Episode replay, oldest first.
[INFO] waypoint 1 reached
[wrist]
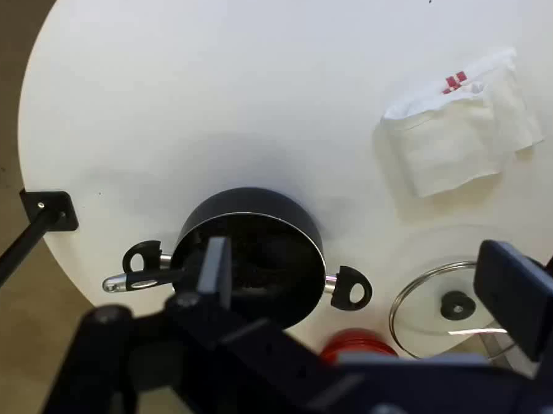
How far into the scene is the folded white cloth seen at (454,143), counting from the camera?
About 66.9 cm from the camera.

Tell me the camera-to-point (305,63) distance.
I'd estimate 63.4 cm.

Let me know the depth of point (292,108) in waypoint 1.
Approximately 66.8 cm.

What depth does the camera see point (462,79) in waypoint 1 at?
63.7 cm, roughly.

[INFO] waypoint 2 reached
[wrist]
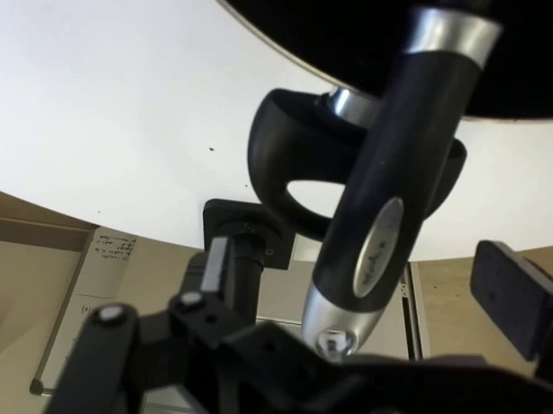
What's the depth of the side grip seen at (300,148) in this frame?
Looks like 16.0 cm.

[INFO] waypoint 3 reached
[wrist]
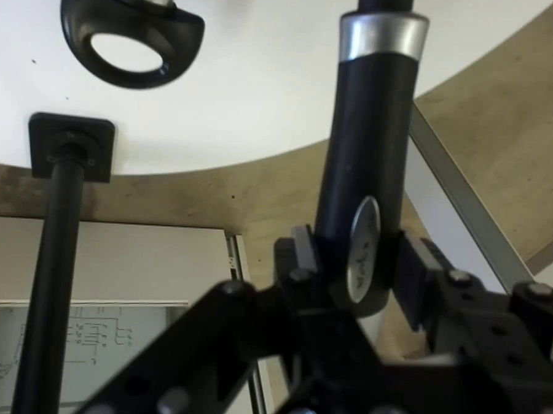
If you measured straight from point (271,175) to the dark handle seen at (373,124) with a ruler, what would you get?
Just about 139.4 cm.

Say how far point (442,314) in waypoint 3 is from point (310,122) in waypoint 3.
That's roughly 36.9 cm.

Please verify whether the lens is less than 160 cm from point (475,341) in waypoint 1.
yes

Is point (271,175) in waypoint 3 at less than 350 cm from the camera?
yes

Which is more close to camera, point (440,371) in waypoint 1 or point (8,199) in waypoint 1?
Point (440,371) in waypoint 1 is the nearer one.

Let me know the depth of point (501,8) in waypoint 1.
I'd estimate 59.3 cm.

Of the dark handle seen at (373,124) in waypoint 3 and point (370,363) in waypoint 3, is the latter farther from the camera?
no

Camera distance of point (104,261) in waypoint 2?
Roughly 148.3 cm.

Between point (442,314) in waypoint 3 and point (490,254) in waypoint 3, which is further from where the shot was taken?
Point (490,254) in waypoint 3 is the farther one.

